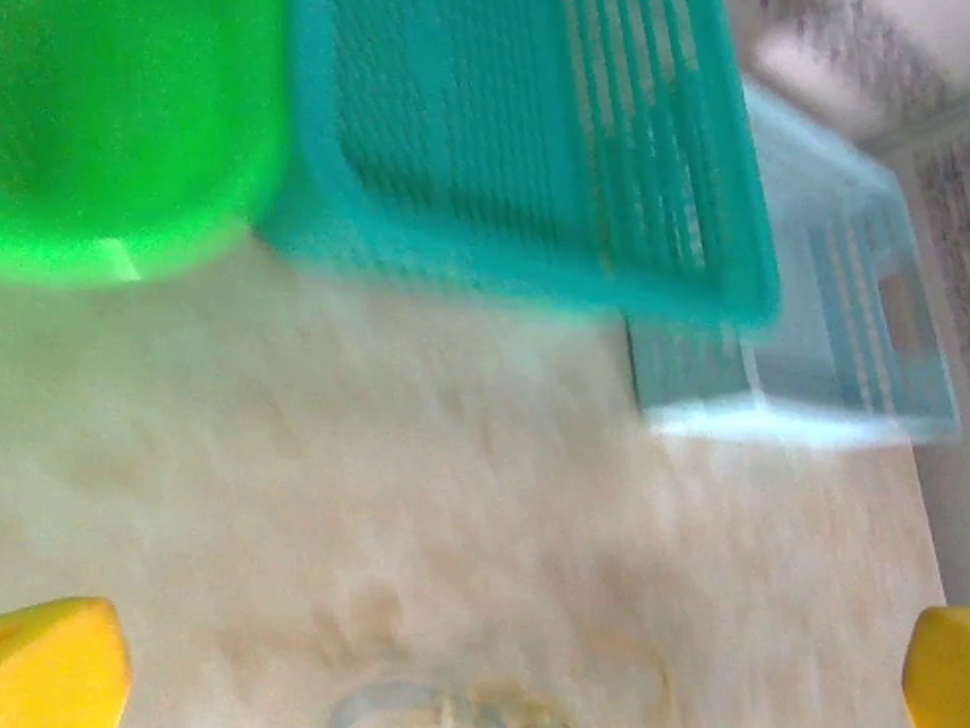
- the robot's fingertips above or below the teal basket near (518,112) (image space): below
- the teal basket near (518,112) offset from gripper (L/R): right: 0.2 centimeters
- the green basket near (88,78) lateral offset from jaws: left: 15.4 centimeters
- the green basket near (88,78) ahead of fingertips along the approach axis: 22.4 centimeters
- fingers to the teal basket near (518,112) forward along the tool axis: 39.9 centimeters
